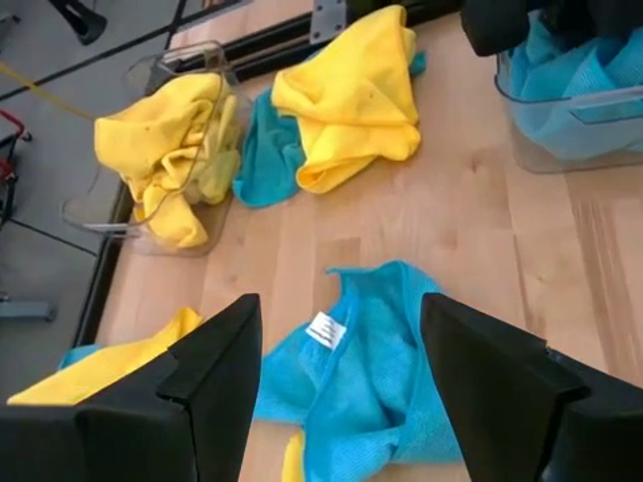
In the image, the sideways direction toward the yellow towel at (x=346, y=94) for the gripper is right.
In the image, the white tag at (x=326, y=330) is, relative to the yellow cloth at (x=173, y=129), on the right.
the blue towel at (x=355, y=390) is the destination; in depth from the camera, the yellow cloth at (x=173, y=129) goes closer
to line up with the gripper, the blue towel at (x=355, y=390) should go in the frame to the left.
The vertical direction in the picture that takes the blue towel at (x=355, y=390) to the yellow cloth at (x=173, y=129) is up.
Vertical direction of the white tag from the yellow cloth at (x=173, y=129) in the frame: down
